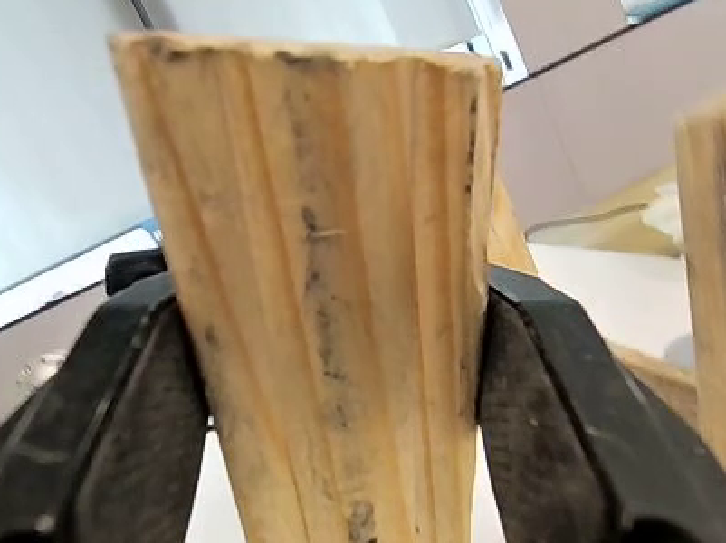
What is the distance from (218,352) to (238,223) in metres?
0.019

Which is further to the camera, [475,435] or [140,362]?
[475,435]

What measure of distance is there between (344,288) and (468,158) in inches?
0.86

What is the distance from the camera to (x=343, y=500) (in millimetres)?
83

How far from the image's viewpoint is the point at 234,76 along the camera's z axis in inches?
2.31

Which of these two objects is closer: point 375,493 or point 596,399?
point 596,399

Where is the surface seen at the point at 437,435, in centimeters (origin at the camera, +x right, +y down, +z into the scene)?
(1.1, 2.4, 8.1)

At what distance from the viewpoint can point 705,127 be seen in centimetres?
13.5

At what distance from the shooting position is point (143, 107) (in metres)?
0.060

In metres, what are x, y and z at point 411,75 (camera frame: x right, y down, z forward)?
(0.005, -0.022, 0.062)

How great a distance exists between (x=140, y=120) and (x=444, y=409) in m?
0.056

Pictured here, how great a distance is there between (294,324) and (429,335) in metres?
0.018

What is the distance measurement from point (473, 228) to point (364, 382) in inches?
0.98

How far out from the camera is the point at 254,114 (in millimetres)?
60

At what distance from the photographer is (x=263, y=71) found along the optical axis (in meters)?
0.059

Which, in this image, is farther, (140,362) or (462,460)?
(462,460)

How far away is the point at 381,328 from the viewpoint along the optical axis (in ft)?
0.235

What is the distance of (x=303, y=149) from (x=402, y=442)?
4.4 centimetres

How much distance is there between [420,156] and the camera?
0.213 ft

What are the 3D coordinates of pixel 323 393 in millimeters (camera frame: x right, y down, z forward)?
(-5, 17, 75)

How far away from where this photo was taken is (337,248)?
0.067 metres
